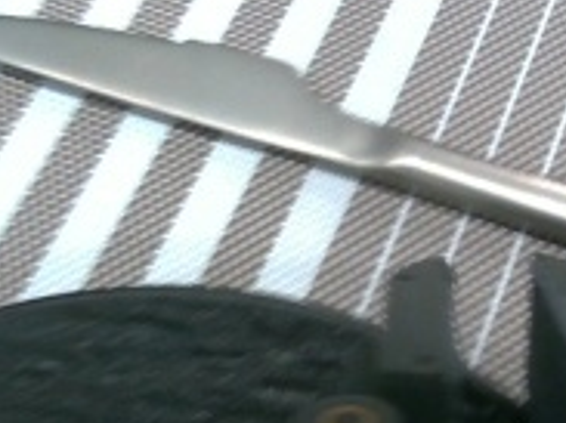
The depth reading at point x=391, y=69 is 6.2 in.
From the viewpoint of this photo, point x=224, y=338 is 4.7 in away.
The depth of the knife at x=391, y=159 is 5.7 in.
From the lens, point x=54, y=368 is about 5.0 in away.
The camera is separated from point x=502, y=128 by 5.8 in.
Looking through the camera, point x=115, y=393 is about 4.9 in away.
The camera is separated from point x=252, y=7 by 6.8 in.
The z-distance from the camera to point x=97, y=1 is 7.1 in.
